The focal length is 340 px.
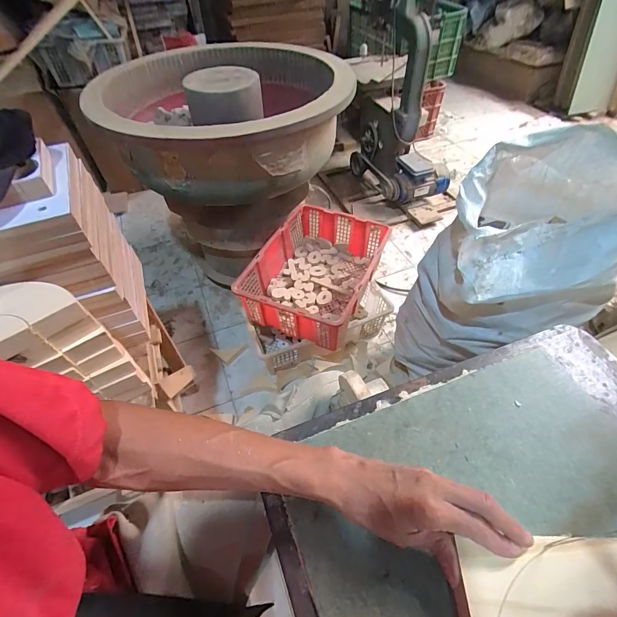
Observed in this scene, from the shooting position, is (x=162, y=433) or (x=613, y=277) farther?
(x=613, y=277)

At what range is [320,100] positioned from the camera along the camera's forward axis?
2.905ft

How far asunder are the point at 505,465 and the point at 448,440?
57 mm

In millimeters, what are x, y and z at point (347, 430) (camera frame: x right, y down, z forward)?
(43, 134, 375)

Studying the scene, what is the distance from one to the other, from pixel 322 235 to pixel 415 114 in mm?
716

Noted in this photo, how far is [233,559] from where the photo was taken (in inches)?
15.72

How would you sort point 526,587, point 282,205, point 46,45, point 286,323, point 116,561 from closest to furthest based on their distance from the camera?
point 526,587
point 116,561
point 286,323
point 282,205
point 46,45

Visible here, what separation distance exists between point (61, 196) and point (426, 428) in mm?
587

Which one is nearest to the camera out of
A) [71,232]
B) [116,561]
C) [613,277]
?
[116,561]

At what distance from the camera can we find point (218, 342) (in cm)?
128.8

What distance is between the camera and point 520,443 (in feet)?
1.192

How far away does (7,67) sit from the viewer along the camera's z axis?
1589mm

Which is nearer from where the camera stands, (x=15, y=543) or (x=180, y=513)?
(x=15, y=543)

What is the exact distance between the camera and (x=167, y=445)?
0.960 feet

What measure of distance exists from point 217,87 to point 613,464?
120.8 centimetres

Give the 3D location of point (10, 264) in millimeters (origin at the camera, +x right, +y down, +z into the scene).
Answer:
(-422, -62, 482)

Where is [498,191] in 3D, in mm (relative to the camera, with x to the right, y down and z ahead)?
(477, -292, 854)

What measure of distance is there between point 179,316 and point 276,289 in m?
0.470

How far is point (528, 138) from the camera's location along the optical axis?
2.327ft

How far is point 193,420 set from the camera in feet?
1.041

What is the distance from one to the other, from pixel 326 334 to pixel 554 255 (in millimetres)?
578

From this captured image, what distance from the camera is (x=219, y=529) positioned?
1.317 ft

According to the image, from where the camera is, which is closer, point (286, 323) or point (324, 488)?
point (324, 488)
